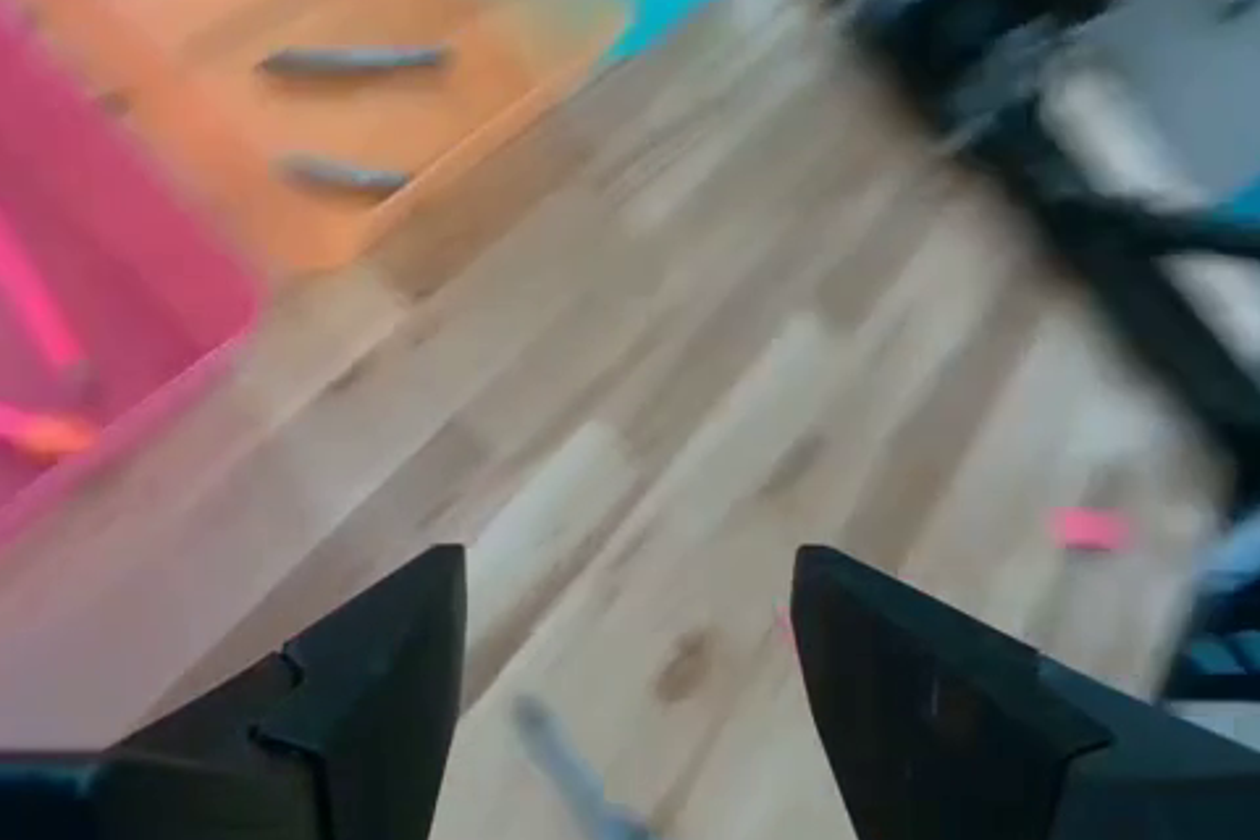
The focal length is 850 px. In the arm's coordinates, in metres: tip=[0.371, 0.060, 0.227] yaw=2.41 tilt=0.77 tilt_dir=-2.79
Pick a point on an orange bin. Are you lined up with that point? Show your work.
Orange bin: pixel (169, 27)
Spot straight below the gripper: (332, 674)
Offset right in the image ≈ -0.090 m
Offset up in the image ≈ 0.256 m
Image right, in the arm's axes = (cos(yaw), sin(yaw)) = (cos(2.41), sin(2.41)) = (-0.744, 0.668)
Image up, in the arm's axes = (-sin(yaw), cos(yaw)) = (-0.668, -0.744)
Move = offset right * image right + offset up * image up = -0.090 * (-0.744, 0.668) + 0.256 * (-0.668, -0.744) = (-0.104, -0.251) m
Target = tip + move = (0.371, 0.060) + (-0.104, -0.251) = (0.267, -0.191) m
Length of the move = sqrt((-0.104)^2 + (-0.251)^2) = 0.272 m
Lined up (within 0.02 m)? 0.272 >= 0.02, so no
